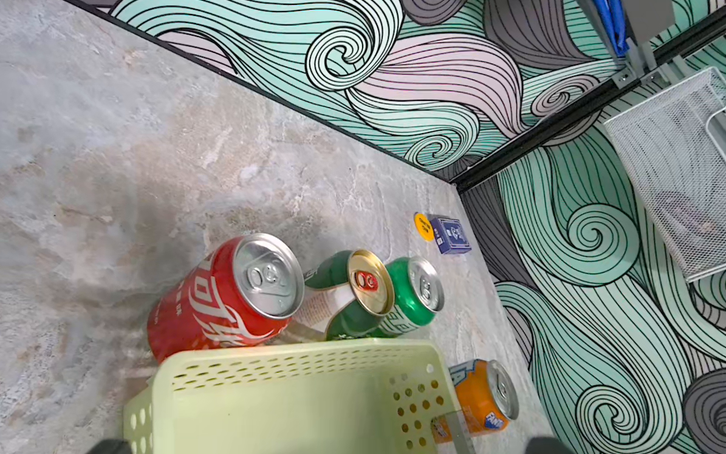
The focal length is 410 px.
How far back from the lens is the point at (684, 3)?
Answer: 67.7 cm
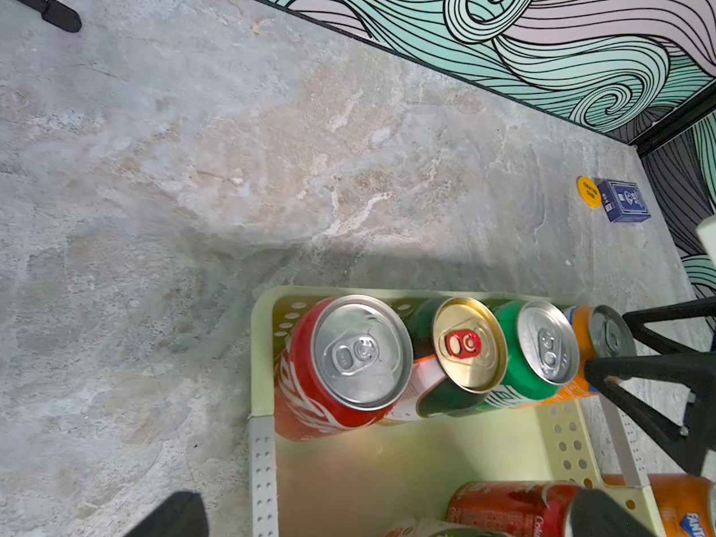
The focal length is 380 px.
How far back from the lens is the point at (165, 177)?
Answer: 30.9 cm
